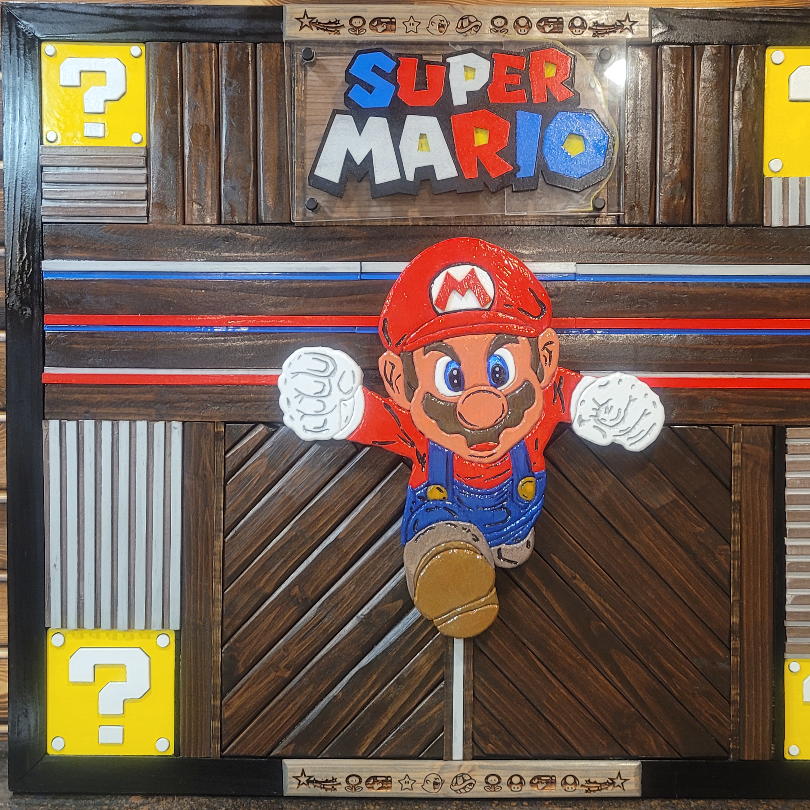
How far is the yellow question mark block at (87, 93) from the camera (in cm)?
80.4
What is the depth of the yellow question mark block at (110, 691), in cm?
81.7
